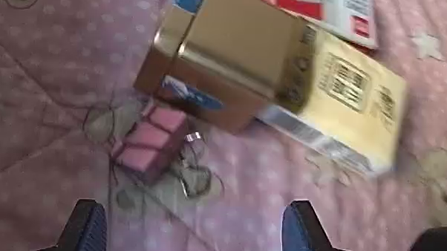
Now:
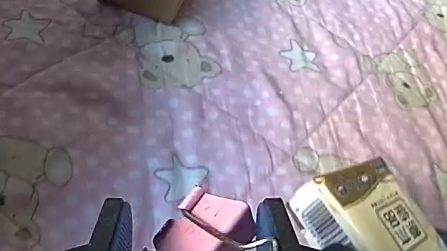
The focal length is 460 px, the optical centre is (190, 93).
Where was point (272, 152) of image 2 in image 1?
out of view
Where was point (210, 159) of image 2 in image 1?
out of view
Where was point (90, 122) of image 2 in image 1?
out of view
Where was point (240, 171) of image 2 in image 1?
out of view
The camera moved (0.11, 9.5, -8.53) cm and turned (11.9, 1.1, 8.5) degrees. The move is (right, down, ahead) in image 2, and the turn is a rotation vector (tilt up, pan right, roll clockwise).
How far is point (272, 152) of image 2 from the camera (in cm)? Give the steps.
In image 1: out of view, so can't triangulate
Depth by eye ~ 24.8 cm
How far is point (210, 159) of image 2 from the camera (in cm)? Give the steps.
In image 1: out of view, so can't triangulate
Depth by eye ~ 23.5 cm
